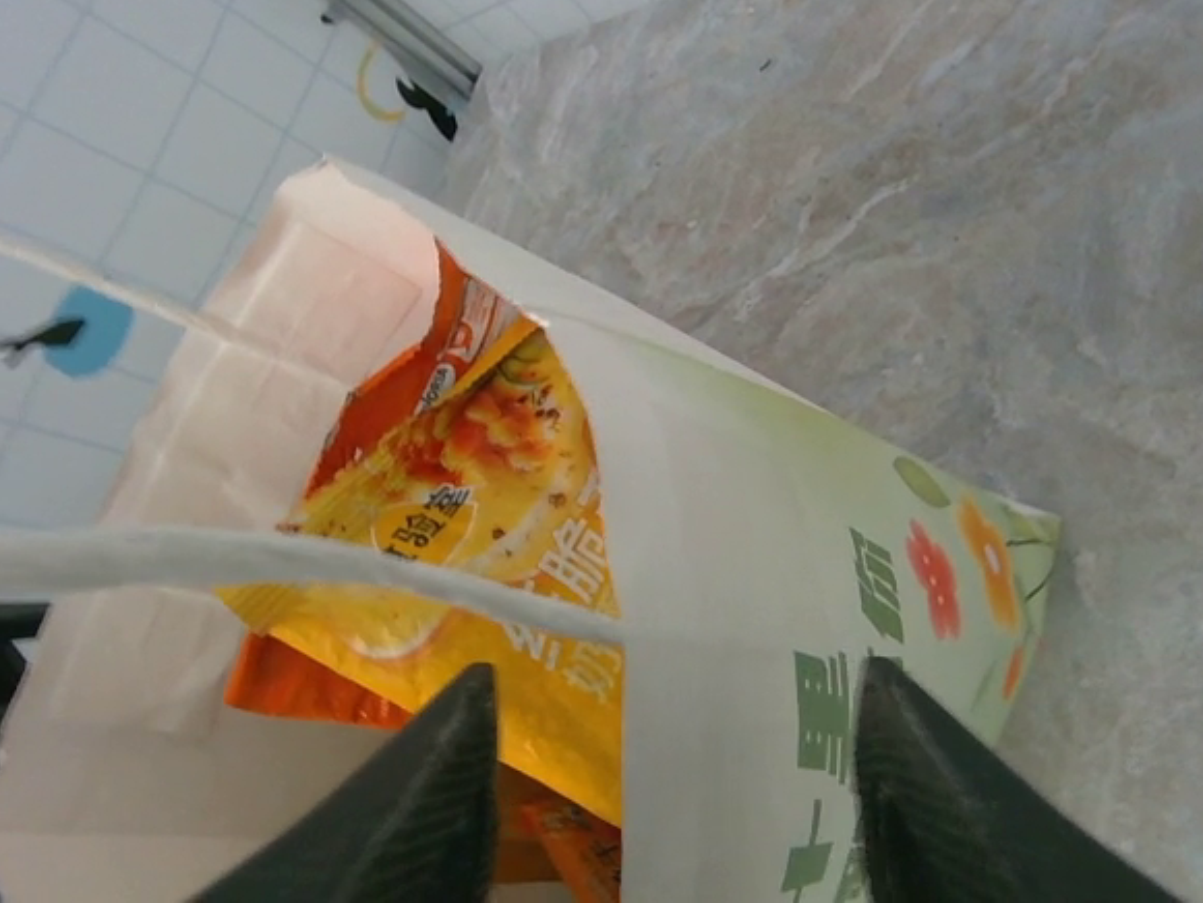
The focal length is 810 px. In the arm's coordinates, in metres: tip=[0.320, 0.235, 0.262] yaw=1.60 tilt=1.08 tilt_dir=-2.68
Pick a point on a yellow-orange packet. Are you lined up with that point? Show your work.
Yellow-orange packet: at (479, 510)
Where the gripper would land if lowered straight down: (1147, 780)
Gap right in the image ≈ -0.097 m
Gap up in the image ≈ 0.059 m
Image right, in the arm's axes = (cos(yaw), sin(yaw)) = (cos(1.60), sin(1.60)) = (-0.029, 1.000)
Image up, in the arm's axes = (-sin(yaw), cos(yaw)) = (-1.000, -0.029)
Move = gap right · image right + gap up · image up = -0.097 · (-0.029, 1.000) + 0.059 · (-1.000, -0.029) = (-0.056, -0.099) m
New position = tip + move = (0.320, 0.235) + (-0.056, -0.099) = (0.264, 0.136) m
Length of the move = √((-0.056)² + (-0.099)²) = 0.114 m
Lined up (within 0.02 m)? 0.114 ≥ 0.02, so no
